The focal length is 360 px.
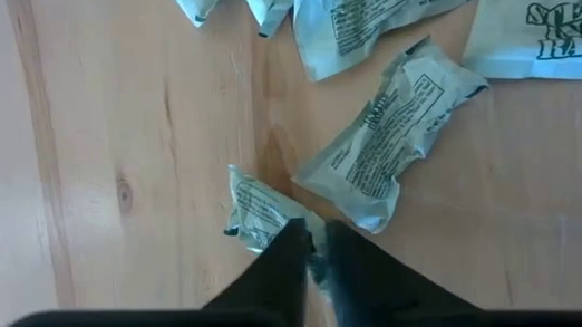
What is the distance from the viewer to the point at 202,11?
12.3 cm

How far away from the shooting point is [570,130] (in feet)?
0.313

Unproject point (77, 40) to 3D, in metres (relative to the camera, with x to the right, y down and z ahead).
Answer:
(-0.092, -0.053, 0.153)

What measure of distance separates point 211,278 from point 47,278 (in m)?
0.086

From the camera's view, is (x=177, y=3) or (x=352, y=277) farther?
(x=177, y=3)

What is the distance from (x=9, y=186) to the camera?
167 mm

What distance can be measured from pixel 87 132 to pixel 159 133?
3.8 cm

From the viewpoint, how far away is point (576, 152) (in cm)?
9.5

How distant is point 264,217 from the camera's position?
11.5cm

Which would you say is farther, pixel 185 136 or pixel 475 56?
pixel 185 136

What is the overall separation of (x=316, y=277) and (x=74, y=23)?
0.146 meters

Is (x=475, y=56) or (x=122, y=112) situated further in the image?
(x=122, y=112)

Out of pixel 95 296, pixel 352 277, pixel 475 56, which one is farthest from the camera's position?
pixel 95 296

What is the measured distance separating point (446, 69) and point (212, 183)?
0.275 ft

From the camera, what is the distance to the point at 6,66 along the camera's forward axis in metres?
0.168

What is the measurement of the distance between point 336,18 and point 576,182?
0.078m

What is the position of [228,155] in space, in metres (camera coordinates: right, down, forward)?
(-0.023, -0.003, 0.128)

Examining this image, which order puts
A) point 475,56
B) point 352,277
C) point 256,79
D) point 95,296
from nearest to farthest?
point 352,277 → point 475,56 → point 256,79 → point 95,296

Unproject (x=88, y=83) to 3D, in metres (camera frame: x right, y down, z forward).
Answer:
(-0.086, -0.034, 0.151)

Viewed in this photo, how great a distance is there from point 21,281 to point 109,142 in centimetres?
8.4

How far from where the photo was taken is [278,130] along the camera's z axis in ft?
0.401

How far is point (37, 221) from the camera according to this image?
161 millimetres

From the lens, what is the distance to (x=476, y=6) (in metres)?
0.102
